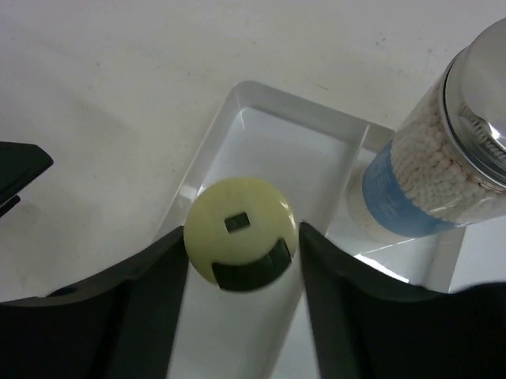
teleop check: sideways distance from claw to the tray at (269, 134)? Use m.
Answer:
Right 0.019 m
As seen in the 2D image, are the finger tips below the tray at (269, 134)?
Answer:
Yes
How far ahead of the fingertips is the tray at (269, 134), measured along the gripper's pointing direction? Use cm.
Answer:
11.9 cm
